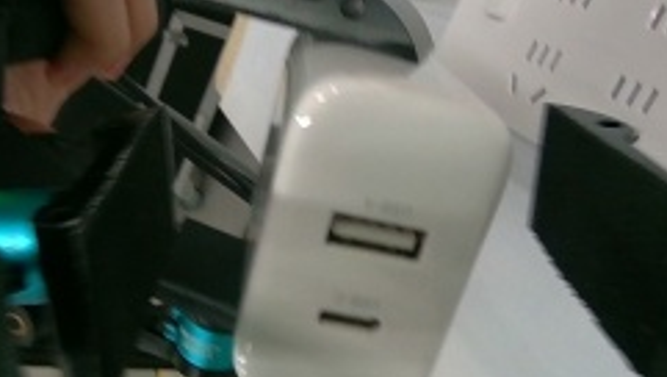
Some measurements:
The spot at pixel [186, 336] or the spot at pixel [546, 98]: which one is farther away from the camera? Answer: Of the spot at pixel [186, 336] and the spot at pixel [546, 98], the one sitting further away is the spot at pixel [546, 98].
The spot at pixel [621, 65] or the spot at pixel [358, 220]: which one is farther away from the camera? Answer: Of the spot at pixel [621, 65] and the spot at pixel [358, 220], the one sitting further away is the spot at pixel [621, 65].
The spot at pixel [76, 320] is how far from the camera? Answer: The spot at pixel [76, 320] lies at roughly 3.1 inches from the camera.
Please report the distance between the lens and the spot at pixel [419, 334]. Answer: The range from the camera to the spot at pixel [419, 334] is 2.7 inches.
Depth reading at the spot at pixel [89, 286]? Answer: From the viewpoint of this photo, the spot at pixel [89, 286] is 3.1 inches away.
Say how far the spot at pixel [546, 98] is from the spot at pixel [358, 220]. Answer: A string stretched from the spot at pixel [546, 98] to the spot at pixel [358, 220] would measure 7.3 inches.
